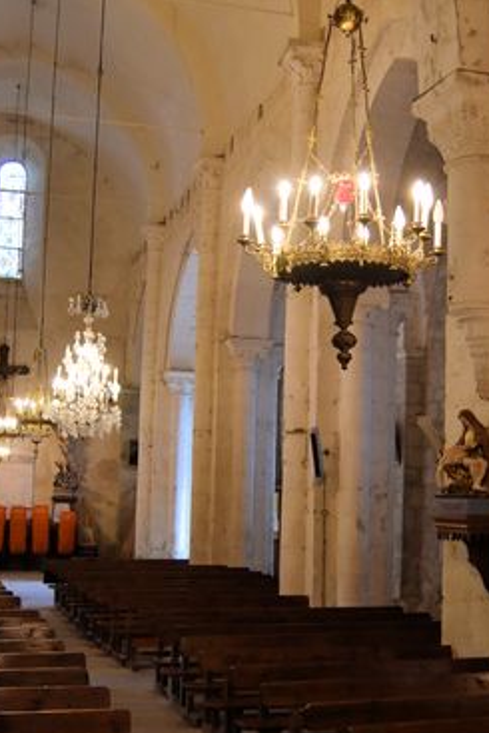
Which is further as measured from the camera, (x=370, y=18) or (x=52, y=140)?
(x=52, y=140)

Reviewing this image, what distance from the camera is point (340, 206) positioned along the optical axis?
7899 mm

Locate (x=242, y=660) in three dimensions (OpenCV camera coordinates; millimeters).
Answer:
(-11, 1967, 7491)

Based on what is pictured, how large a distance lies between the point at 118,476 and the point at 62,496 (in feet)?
4.86

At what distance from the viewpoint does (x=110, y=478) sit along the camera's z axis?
26.8m

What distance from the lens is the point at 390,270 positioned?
23.2ft

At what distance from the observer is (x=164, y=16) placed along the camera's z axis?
17.9m

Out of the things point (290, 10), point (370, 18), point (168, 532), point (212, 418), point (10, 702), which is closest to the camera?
point (10, 702)

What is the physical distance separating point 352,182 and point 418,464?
974 centimetres

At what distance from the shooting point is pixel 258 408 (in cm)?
1742

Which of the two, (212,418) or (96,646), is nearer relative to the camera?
(96,646)

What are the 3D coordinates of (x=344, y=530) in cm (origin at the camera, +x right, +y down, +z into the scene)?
(109, 178, 1212)

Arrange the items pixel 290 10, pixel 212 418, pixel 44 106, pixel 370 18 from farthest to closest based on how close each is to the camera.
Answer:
pixel 44 106, pixel 212 418, pixel 290 10, pixel 370 18

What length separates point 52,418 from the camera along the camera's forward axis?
64.4ft

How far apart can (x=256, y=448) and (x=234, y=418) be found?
0.59 meters

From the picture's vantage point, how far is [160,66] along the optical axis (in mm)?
19941

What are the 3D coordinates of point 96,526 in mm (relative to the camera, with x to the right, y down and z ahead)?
(-3467, 3766, 26575)

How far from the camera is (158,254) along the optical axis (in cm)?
2301

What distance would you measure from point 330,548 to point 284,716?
18.1ft

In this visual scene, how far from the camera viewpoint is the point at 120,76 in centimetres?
2218

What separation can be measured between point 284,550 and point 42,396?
22.2 ft

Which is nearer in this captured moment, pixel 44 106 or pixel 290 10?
pixel 290 10

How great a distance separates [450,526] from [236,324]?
947 cm
